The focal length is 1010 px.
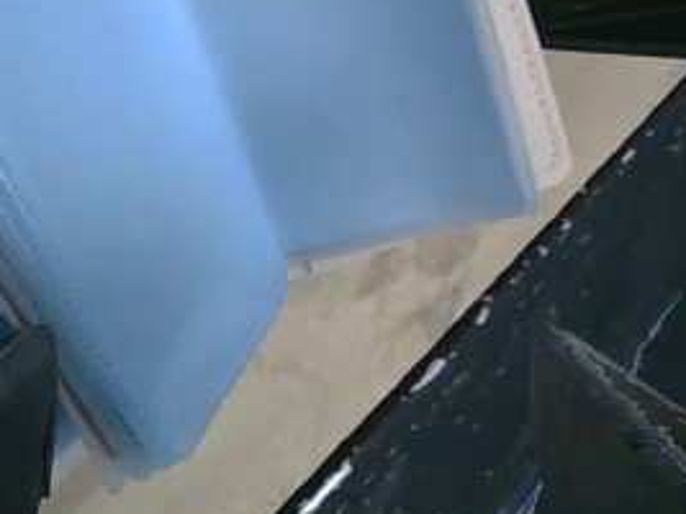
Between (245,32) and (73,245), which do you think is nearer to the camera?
(73,245)

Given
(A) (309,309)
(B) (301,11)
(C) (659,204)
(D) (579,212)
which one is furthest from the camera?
(C) (659,204)

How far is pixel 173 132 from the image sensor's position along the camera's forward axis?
16.6 centimetres

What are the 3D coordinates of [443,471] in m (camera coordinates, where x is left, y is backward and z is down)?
(-0.027, -0.271, 0.057)

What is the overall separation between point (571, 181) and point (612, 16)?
0.111 metres

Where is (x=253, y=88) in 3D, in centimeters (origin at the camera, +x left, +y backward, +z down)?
(1.6, -17.5, -3.0)

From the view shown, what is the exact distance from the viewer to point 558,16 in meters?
0.203

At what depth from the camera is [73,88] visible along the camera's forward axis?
14.7 cm

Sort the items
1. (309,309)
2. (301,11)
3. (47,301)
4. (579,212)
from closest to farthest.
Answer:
1. (47,301)
2. (301,11)
3. (309,309)
4. (579,212)

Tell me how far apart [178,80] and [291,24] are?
0.070 feet

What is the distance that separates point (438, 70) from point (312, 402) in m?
0.095

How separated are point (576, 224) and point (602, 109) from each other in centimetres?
3.9

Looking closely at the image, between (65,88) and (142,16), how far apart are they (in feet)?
0.072

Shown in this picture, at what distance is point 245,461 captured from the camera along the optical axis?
22.1cm

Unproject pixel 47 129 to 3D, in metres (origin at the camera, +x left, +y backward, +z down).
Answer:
(0.042, -0.143, -0.018)

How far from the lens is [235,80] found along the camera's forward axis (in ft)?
0.573

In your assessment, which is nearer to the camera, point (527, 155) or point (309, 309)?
point (527, 155)

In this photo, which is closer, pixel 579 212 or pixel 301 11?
pixel 301 11

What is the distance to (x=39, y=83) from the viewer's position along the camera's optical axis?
141mm

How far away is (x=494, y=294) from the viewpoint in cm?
28.3

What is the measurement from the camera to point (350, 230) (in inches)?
7.36

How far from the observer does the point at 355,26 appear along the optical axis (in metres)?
0.167

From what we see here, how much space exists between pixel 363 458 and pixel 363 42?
115 mm
